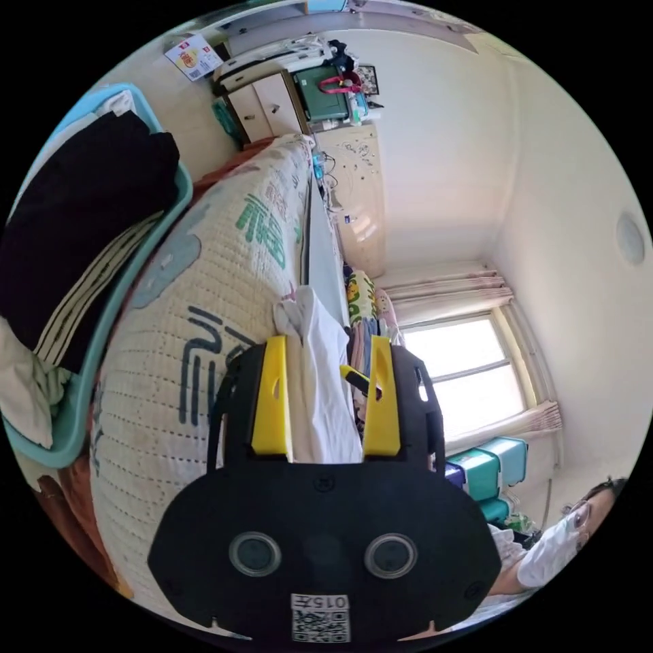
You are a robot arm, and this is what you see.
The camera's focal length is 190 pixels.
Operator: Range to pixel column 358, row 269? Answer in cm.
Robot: Estimated at 304.0 cm.
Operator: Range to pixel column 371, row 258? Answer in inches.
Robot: Its depth is about 114.9 in.
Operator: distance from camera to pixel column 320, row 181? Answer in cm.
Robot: Looks like 130.4 cm.
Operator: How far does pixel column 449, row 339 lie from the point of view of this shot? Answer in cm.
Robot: 273.3 cm or so.
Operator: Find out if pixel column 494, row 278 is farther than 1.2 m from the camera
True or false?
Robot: True
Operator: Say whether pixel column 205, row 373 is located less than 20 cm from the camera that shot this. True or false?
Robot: True
